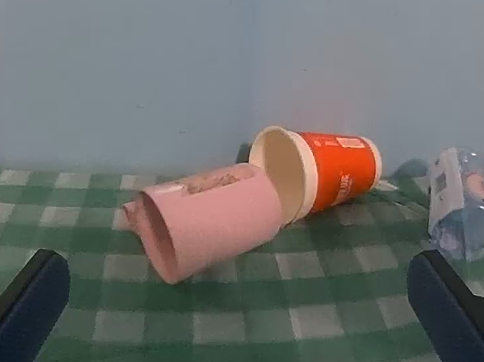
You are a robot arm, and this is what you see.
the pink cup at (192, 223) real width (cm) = 6.6
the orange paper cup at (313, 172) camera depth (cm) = 32.9
